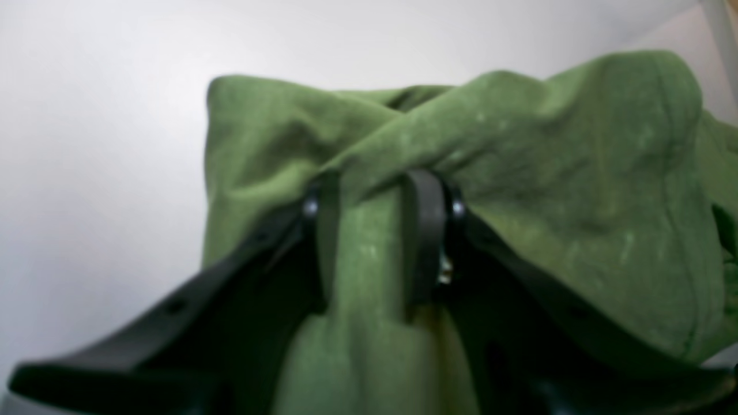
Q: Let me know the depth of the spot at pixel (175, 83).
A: 11 centimetres from the camera.
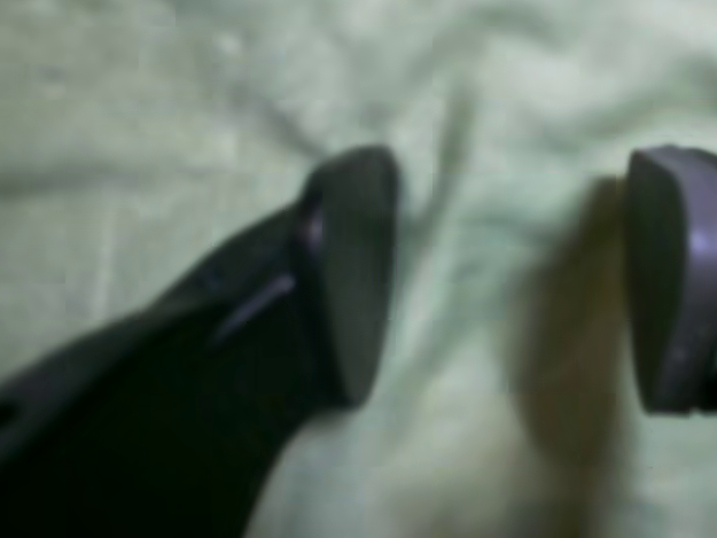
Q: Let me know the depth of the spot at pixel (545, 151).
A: 12 centimetres from the camera.
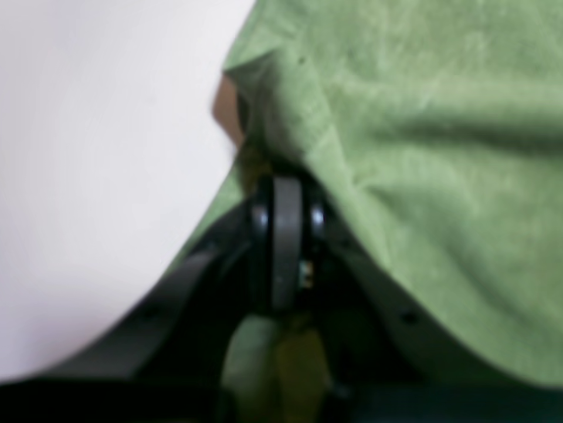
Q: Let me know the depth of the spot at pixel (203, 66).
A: 13 centimetres from the camera.
